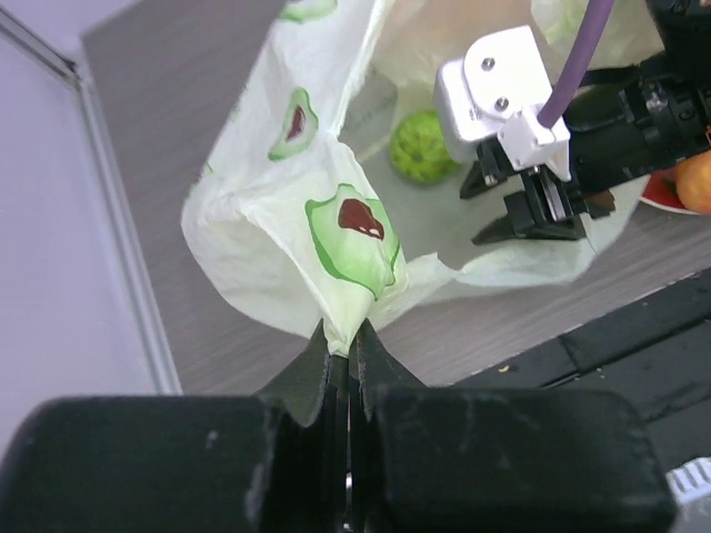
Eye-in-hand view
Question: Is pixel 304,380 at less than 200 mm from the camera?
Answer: yep

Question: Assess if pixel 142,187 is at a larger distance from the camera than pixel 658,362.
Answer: yep

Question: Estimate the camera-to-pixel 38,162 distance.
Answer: Depth: 561 mm.

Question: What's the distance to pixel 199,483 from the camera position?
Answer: About 30 mm from the camera.

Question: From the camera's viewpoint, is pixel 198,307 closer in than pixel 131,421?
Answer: nope

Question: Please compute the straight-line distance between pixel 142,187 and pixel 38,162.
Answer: Estimated: 132 mm.

